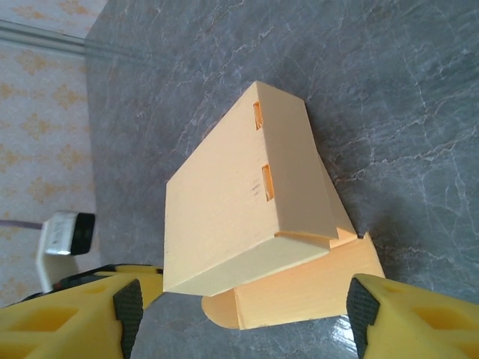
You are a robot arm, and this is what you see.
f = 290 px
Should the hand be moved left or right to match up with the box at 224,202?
That's left.
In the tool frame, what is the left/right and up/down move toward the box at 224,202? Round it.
Move 1 cm left and 2 cm down.
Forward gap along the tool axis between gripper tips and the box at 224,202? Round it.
About 9 cm, forward only.
